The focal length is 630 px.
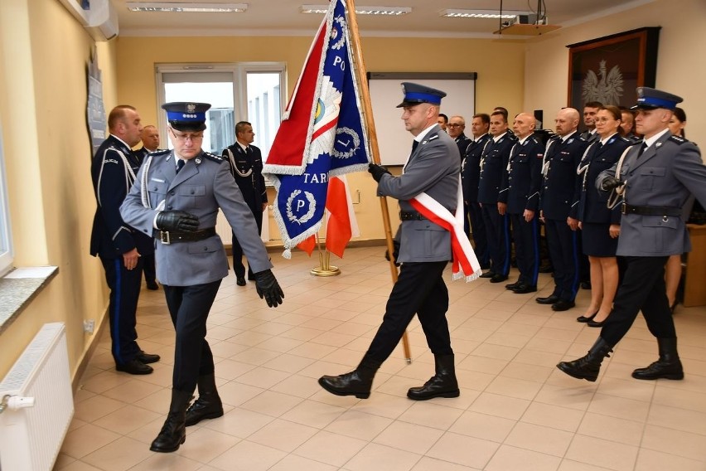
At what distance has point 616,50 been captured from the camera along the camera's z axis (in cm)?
688

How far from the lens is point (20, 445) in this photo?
2.15 meters

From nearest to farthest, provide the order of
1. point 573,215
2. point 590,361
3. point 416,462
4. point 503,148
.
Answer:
1. point 416,462
2. point 590,361
3. point 573,215
4. point 503,148

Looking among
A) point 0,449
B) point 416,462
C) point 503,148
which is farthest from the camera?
point 503,148

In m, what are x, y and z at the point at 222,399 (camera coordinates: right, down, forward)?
(-0.73, 0.92, 3.53)

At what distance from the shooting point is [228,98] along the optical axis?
329 inches

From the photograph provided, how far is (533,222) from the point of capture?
584 cm

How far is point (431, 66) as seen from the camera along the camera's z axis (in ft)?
28.4

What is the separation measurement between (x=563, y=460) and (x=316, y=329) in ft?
7.94

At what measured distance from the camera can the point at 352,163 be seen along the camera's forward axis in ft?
11.8

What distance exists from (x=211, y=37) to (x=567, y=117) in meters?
4.76

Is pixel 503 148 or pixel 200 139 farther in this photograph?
pixel 503 148

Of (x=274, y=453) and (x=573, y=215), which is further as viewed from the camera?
(x=573, y=215)

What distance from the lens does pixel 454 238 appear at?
10.8ft

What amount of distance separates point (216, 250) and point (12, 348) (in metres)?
0.91

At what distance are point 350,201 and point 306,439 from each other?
3.98m

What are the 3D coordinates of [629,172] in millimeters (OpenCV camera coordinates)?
(1584, -359, 3621)

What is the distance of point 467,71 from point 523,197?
138 inches

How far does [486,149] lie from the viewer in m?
6.51

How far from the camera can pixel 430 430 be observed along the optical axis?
311cm

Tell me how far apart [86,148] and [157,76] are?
11.9 ft

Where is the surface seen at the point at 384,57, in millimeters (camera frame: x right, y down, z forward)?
(430, -2393, 8508)
